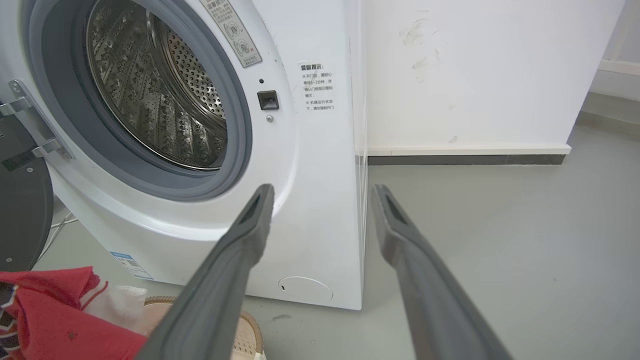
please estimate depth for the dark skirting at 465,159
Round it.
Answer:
about 0.88 m
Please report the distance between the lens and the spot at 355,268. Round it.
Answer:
about 0.42 m
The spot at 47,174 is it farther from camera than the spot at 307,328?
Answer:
no
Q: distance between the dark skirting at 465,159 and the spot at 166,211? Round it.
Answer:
about 0.93 m
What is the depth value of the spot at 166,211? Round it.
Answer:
about 0.46 m
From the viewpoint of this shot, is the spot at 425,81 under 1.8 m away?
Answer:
yes
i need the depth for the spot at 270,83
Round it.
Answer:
about 0.27 m
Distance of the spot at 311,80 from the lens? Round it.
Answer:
about 0.24 m
